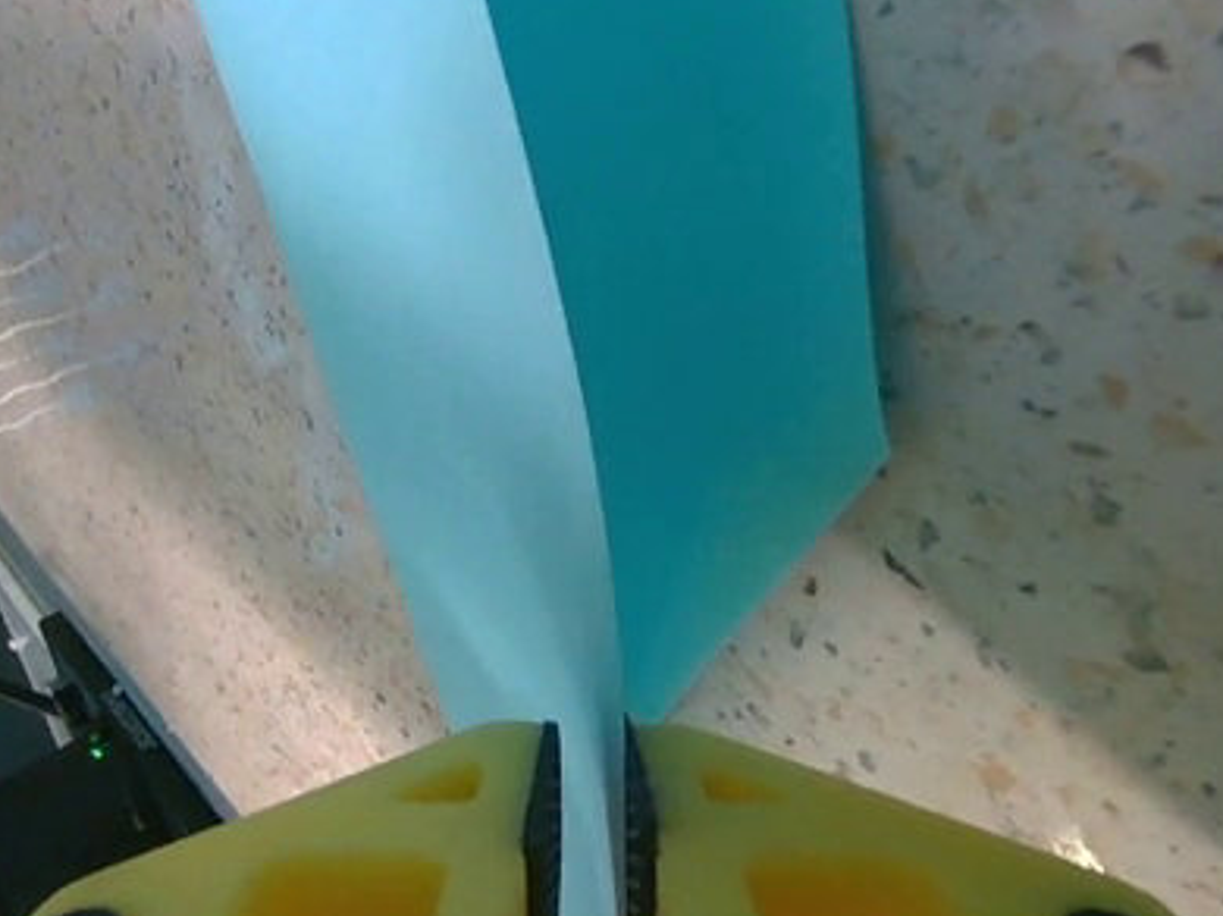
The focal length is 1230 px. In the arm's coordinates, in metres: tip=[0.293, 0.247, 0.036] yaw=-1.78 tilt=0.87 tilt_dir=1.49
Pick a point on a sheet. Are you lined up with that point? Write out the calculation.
Sheet: at (628, 29)
Where the gripper would land if lowered straight down: (840, 595)
Error right in the picture: about -0.008 m
Error up in the picture: about 0.053 m
Picture right, in the arm's axes = (cos(yaw), sin(yaw)) = (cos(-1.78), sin(-1.78)) = (-0.208, -0.978)
Picture up, in the arm's axes = (-sin(yaw), cos(yaw)) = (0.978, -0.208)
Move = error right * picture right + error up * picture up = -0.008 * (-0.208, -0.978) + 0.053 * (0.978, -0.208) = (0.053, -0.003) m
New position = tip + move = (0.293, 0.247) + (0.053, -0.003) = (0.346, 0.244) m
Distance to move = sqrt(0.053^2 + (-0.003)^2) = 0.053 m
Lined up (within 0.02 m)? 0.053 >= 0.02, so no
